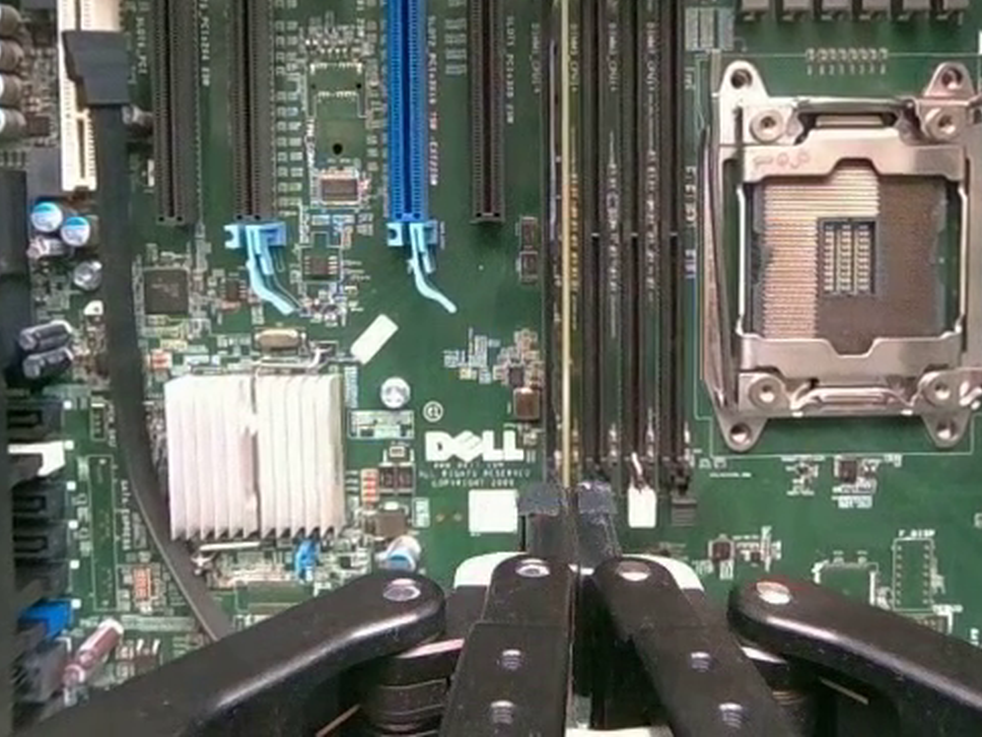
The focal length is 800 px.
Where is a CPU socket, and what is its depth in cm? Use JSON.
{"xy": [845, 204], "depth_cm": 21.0}
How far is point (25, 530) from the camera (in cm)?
21.2
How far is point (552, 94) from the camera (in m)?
0.204
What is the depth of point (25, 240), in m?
0.212
